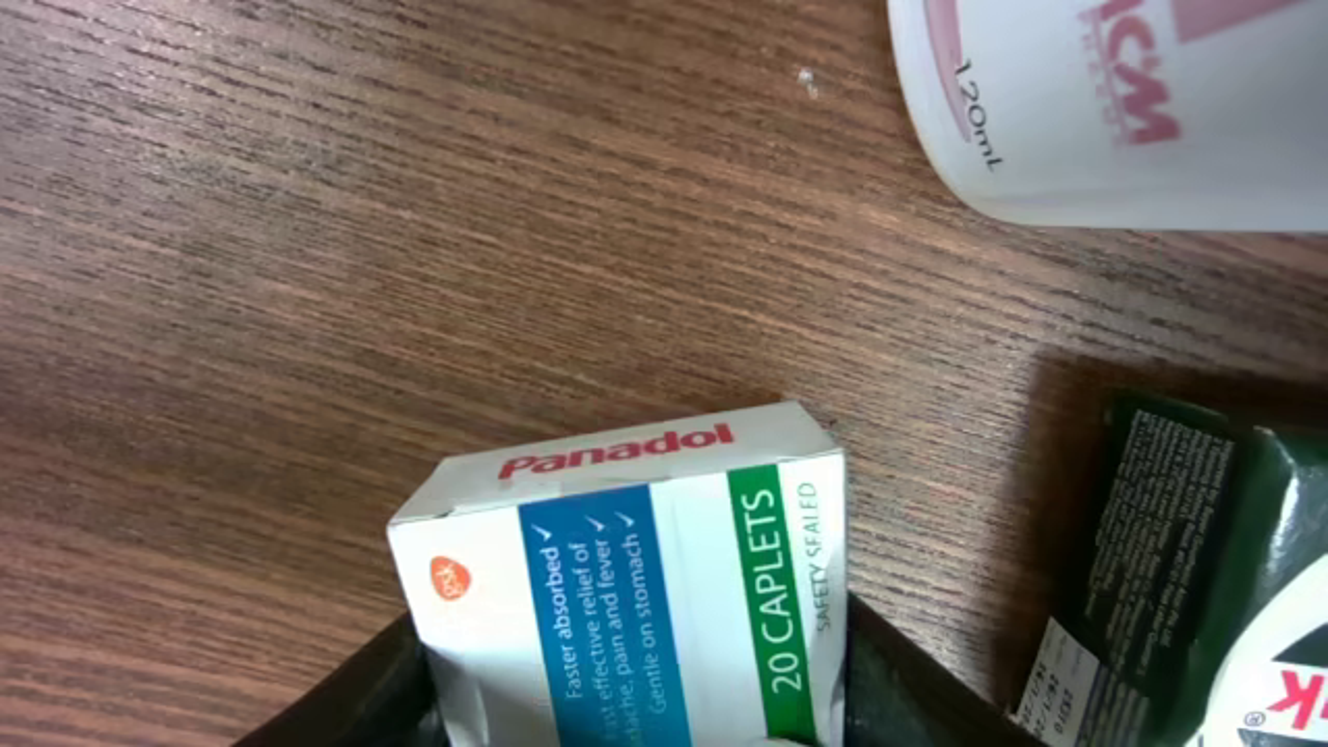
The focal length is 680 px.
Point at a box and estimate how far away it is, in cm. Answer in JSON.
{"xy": [619, 557], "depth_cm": 7.2}
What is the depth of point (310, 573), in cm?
10.1
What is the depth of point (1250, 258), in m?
0.094
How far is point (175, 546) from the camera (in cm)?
10.0
